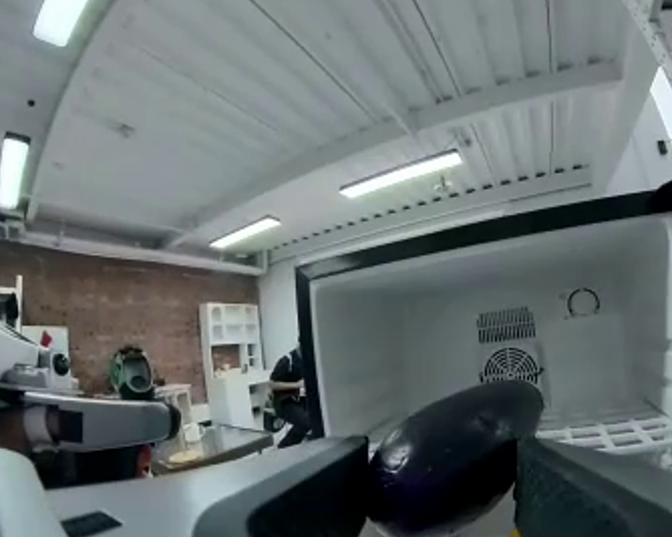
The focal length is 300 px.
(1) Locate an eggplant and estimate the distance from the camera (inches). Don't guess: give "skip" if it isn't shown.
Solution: (451, 457), 2.4in
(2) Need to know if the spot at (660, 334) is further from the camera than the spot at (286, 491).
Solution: yes
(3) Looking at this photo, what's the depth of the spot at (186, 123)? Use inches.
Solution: The camera sees the spot at (186, 123) at a depth of 96.0in.
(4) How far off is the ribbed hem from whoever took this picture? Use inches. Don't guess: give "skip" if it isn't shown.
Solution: skip
